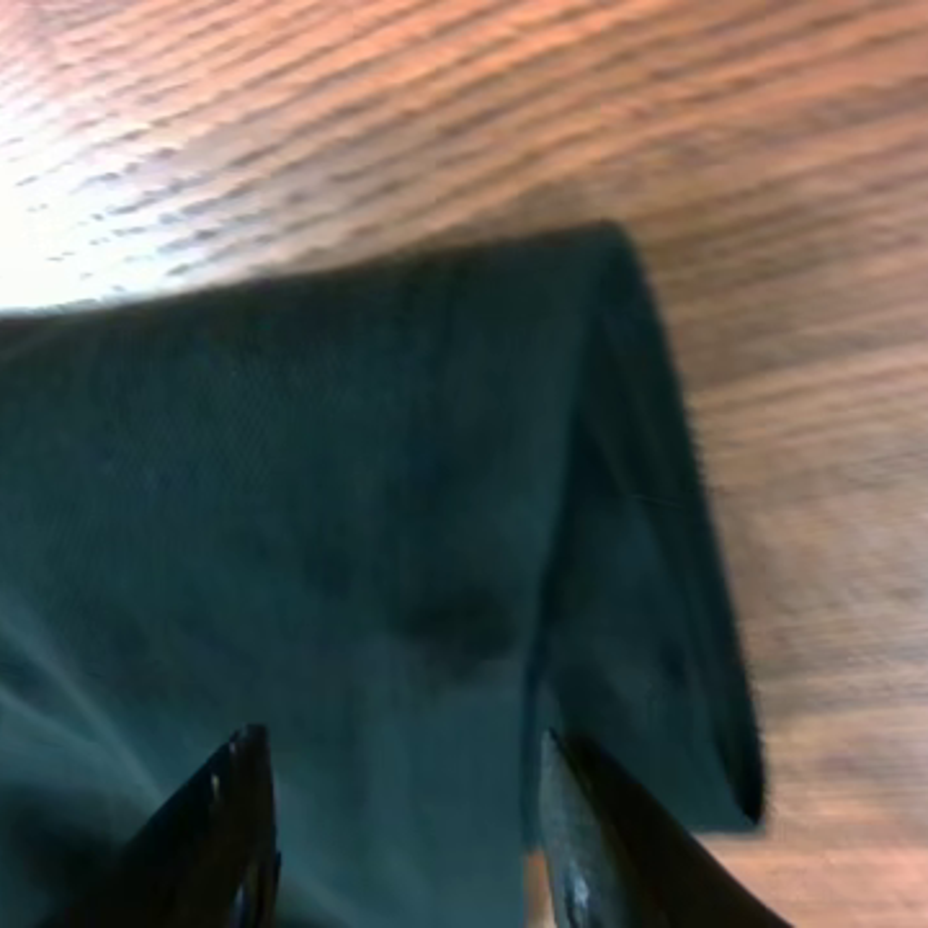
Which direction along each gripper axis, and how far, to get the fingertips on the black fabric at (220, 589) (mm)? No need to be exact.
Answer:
left 29; up 5; forward 28
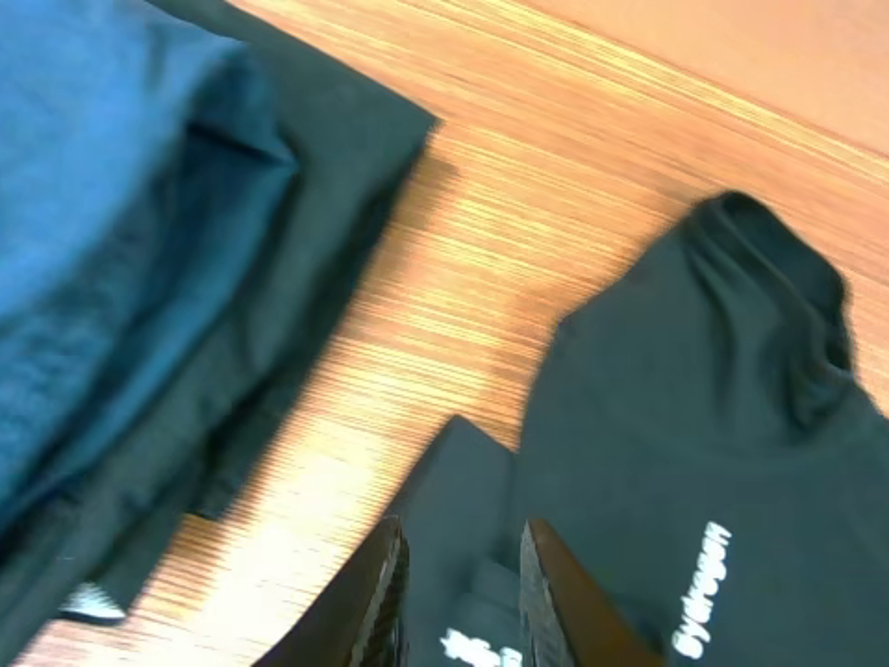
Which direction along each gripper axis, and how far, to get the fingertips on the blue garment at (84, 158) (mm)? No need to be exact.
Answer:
left 113; up 41; forward 109
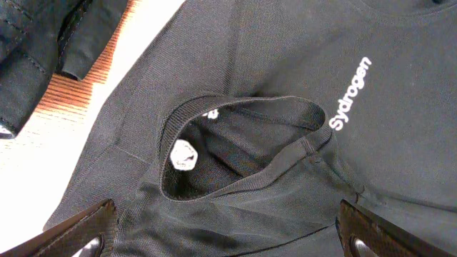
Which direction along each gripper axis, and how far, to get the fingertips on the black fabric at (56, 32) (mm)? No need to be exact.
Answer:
left 98; up 64; forward 71
